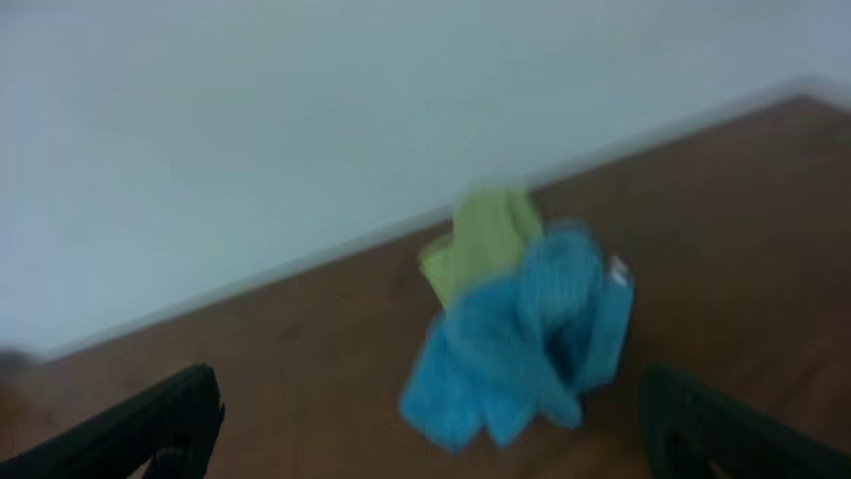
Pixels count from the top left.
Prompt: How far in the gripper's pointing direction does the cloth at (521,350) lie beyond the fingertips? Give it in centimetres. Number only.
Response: 19.4

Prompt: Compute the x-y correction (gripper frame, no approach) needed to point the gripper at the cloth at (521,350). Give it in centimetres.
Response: right 7.6, down 14.5

